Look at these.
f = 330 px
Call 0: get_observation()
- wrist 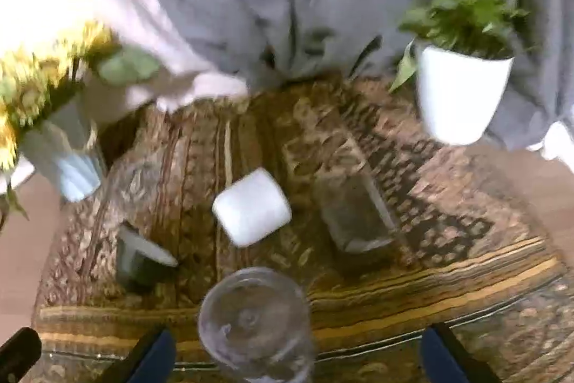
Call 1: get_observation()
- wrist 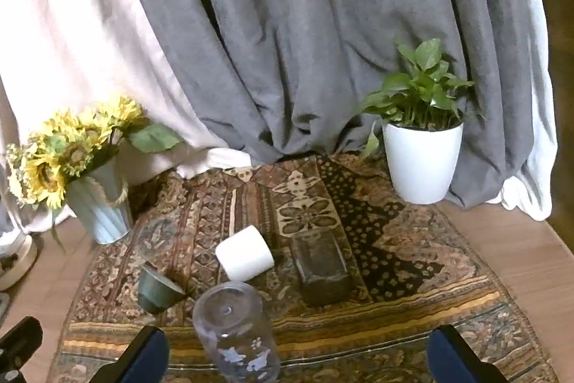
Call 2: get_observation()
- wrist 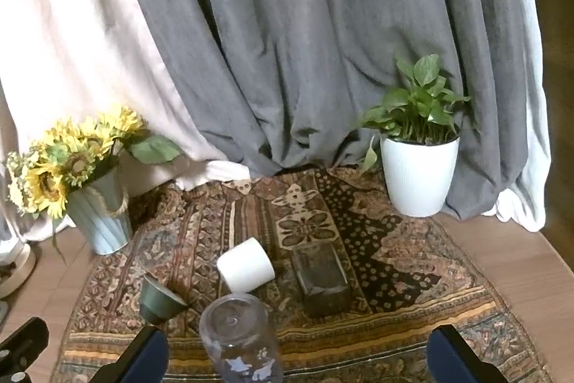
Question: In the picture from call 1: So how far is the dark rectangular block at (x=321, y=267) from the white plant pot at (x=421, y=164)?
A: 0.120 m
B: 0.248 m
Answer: B

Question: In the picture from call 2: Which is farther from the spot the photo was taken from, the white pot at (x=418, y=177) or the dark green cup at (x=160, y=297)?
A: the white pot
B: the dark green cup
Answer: A

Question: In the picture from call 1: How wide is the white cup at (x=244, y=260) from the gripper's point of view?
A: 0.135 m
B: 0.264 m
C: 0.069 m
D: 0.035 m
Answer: C

